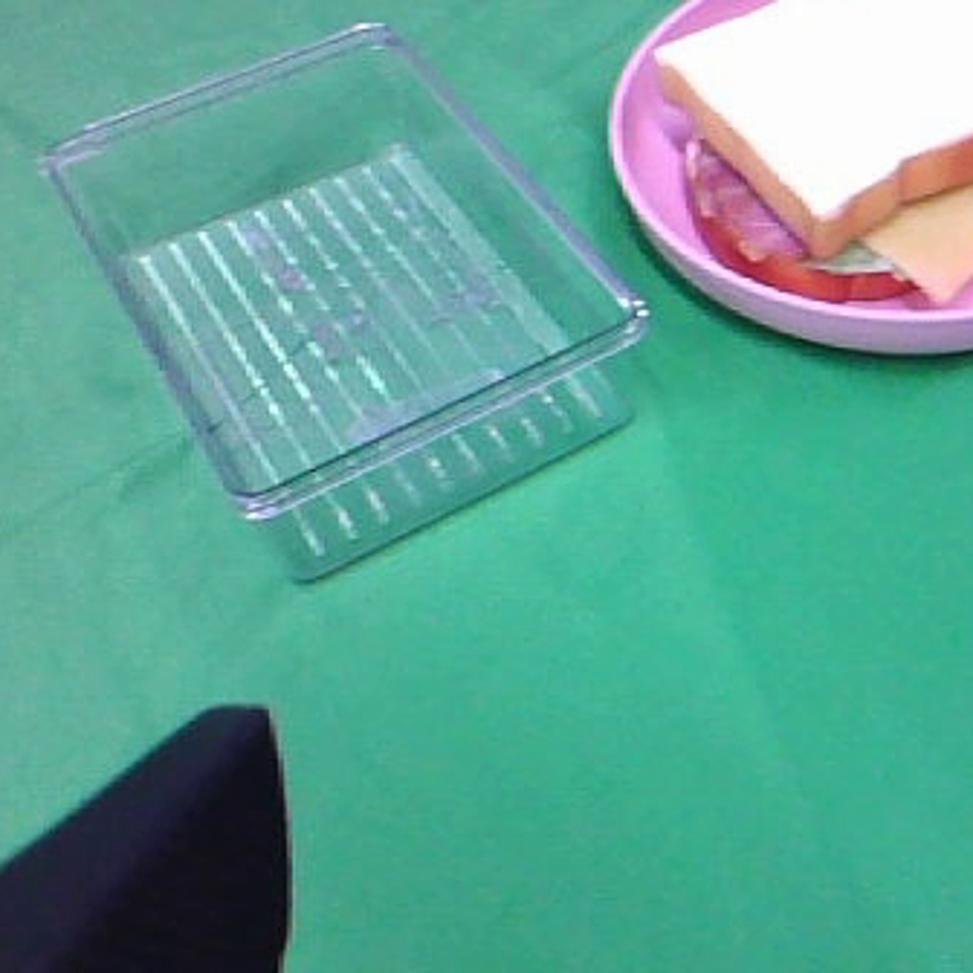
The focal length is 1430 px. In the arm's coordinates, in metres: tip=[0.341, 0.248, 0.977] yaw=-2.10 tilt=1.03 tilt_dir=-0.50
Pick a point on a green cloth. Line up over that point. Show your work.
Green cloth: at (690, 754)
Spot straight below the gripper: below the picture
Offset right in the picture ≈ -0.003 m
Offset up in the picture ≈ 0.122 m
Picture right, in the arm's axes = (cos(yaw), sin(yaw)) = (cos(-2.10), sin(-2.10)) = (-0.505, -0.863)
Picture up, in the arm's axes = (-sin(yaw), cos(yaw)) = (0.863, -0.505)
Move = offset right * picture right + offset up * picture up = -0.003 * (-0.505, -0.863) + 0.122 * (0.863, -0.505) = (0.107, -0.059) m
Goal = tip + move = (0.341, 0.248) + (0.107, -0.059) = (0.448, 0.189) m
Distance to move = sqrt(0.107^2 + (-0.059)^2) = 0.122 m
Lined up before moving (within 0.02 m)? 0.122 >= 0.02, so no
